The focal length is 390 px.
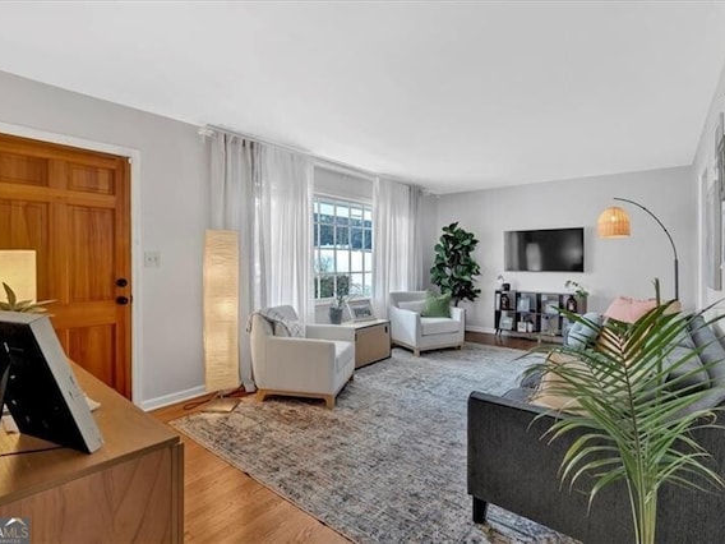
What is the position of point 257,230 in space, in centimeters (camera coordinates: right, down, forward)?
(-106, -42, 394)

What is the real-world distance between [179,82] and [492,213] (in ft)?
17.1

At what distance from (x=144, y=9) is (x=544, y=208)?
5.71 metres

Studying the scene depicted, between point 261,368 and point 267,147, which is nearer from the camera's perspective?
point 261,368

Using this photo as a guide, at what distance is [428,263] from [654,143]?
369 centimetres

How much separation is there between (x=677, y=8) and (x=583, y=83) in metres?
0.79

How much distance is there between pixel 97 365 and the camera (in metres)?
3.04

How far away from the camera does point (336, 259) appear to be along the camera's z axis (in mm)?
5352

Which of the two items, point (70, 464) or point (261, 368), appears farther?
point (261, 368)

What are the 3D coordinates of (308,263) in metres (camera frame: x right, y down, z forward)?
(-0.63, -0.09, 4.55)

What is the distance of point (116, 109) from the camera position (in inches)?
120

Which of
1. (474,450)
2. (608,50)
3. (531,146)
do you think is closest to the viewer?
(474,450)

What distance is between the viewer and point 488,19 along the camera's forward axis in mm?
1997

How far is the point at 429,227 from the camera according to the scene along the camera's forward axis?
7.05 m

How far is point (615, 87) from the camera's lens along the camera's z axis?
2.78 m

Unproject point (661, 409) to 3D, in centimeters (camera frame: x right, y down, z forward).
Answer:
(80, 37, 105)

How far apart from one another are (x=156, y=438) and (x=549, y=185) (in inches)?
248

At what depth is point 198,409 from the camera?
10.7 ft

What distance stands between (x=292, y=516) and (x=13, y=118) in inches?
120

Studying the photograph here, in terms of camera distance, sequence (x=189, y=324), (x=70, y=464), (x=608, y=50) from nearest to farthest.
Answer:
(x=70, y=464) → (x=608, y=50) → (x=189, y=324)

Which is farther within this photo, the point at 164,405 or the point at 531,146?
the point at 531,146

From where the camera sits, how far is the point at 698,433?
52.7 inches

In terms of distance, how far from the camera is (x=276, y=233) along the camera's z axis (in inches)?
165
